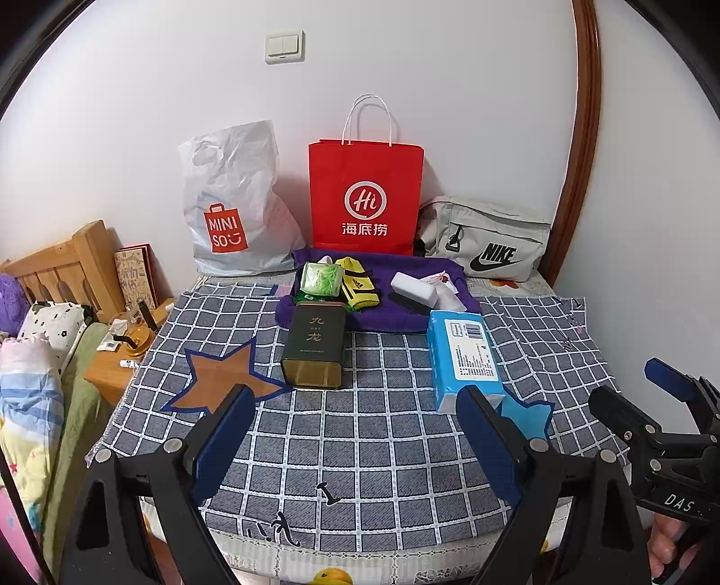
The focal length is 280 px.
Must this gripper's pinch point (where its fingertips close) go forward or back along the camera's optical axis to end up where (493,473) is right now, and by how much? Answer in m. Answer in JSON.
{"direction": "back", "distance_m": 0.058}

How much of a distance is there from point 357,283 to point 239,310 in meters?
0.23

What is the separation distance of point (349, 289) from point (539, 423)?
1.282 ft

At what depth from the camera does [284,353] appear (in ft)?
1.14

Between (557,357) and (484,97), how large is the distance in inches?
24.27

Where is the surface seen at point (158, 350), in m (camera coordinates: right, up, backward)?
(-0.341, -0.065, -0.388)

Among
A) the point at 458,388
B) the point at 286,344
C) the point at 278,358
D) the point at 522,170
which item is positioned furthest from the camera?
the point at 522,170

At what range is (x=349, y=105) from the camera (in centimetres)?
49.8

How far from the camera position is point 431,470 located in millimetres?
287

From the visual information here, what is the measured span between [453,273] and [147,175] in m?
0.86

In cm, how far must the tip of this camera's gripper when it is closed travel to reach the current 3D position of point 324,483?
21.6

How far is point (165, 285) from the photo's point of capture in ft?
2.57

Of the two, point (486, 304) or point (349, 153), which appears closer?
point (349, 153)

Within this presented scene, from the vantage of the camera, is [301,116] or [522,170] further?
[522,170]

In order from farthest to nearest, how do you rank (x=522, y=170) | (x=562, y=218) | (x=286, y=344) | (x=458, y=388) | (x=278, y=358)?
(x=562, y=218) > (x=522, y=170) > (x=278, y=358) > (x=286, y=344) > (x=458, y=388)

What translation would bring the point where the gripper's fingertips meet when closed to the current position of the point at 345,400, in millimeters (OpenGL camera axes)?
(-13, -85, -235)

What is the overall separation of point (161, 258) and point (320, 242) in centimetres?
55.7

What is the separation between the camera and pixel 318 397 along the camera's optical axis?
36.6cm

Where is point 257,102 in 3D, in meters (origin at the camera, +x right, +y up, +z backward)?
(-0.228, 0.487, -0.475)

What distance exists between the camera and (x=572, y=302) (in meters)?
0.56

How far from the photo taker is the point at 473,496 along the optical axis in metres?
0.26

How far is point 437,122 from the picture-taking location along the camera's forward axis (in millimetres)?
522

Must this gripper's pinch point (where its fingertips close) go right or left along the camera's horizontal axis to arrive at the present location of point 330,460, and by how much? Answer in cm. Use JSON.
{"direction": "left", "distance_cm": 3.0}

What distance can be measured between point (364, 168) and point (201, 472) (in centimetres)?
54.6

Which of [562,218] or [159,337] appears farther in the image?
[562,218]

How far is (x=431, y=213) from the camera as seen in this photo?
0.60 meters

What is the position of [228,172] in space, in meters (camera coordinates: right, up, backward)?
(-0.225, 0.250, -0.410)
